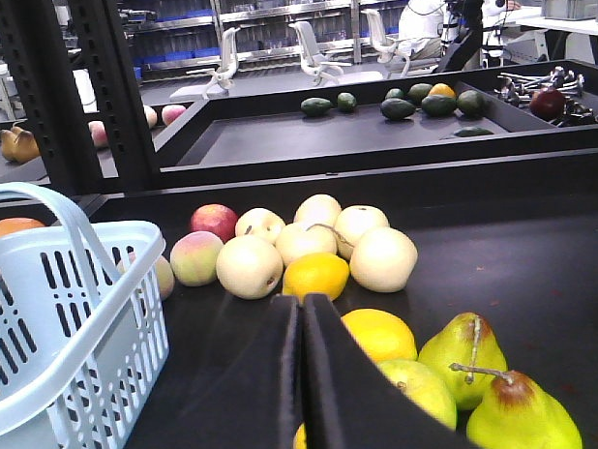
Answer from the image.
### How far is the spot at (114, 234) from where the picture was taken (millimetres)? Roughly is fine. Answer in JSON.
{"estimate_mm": 506}

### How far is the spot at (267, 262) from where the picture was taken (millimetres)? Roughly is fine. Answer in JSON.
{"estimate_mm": 601}

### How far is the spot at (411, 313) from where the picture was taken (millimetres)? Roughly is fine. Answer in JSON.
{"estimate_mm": 561}

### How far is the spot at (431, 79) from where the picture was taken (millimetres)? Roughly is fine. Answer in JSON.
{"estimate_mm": 1500}

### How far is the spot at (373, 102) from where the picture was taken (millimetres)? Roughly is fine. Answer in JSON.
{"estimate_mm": 1535}

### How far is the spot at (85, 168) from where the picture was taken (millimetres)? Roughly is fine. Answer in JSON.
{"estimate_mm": 899}

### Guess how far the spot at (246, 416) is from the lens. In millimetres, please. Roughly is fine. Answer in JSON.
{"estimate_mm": 68}

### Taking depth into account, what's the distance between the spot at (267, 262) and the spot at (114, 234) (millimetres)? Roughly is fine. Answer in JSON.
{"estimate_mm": 185}

